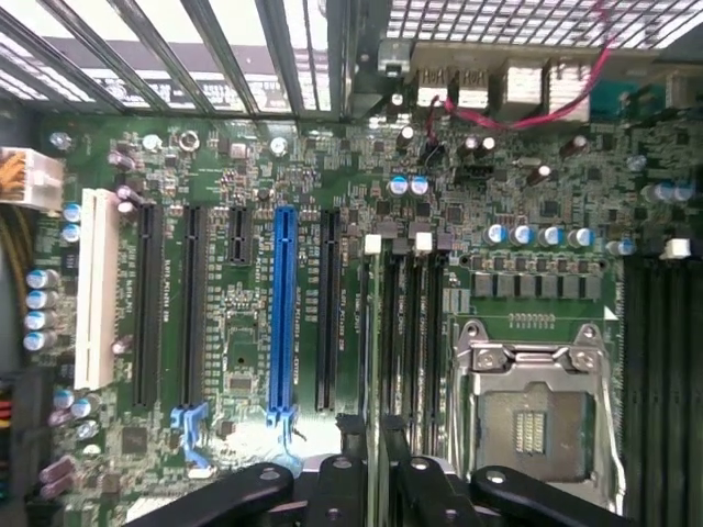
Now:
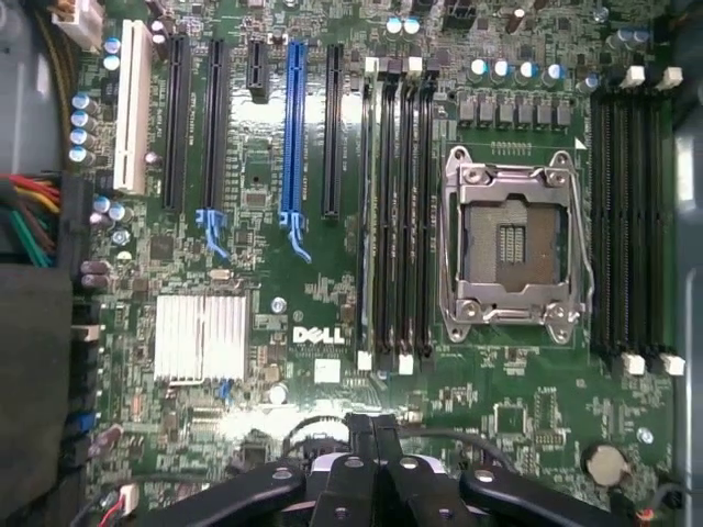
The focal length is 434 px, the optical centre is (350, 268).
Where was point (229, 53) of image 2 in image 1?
[207, 214]
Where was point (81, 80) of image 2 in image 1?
[39, 246]
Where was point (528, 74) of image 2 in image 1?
[554, 241]
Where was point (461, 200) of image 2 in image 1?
[475, 389]
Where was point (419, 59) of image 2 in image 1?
[428, 235]
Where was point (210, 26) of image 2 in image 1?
[186, 181]
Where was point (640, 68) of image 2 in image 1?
[683, 241]
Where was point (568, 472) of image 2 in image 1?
out of view
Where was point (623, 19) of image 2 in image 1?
[661, 166]
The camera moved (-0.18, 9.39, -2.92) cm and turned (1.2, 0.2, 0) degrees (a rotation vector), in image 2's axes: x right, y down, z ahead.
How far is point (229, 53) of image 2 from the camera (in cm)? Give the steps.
Same point in image 1: (207, 214)
Lens distortion: small
Corrected for the turn = (207, 214) rotated by (-1.2, -0.2, 0) degrees = (206, 223)
Shift in y = 223 - 53 = 170 px
Pixels from centre = 223 - 268 = -45 px
Depth = (focal length · move down - pixels from centre · move ahead) / shift = (434 · 9.39 - (-45) · (-2.92)) / 170 = (4075.26 - 131.4) / 170 = 3943.86 / 170 = 23.2 cm
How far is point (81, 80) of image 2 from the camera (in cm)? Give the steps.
Same point in image 1: (39, 246)
Lens distortion: small
Corrected for the turn = (39, 246) rotated by (-1.2, -0.2, 0) degrees = (37, 255)
Shift in y = 255 - 80 = 175 px
Pixels from centre = 255 - 268 = -13 px
Depth = (focal length · move down - pixels from centre · move ahead) / shift = (434 · 9.39 - (-13) · (-2.92)) / 175 = (4075.26 - 37.96) / 175 = 4037.3 / 175 = 23.1 cm
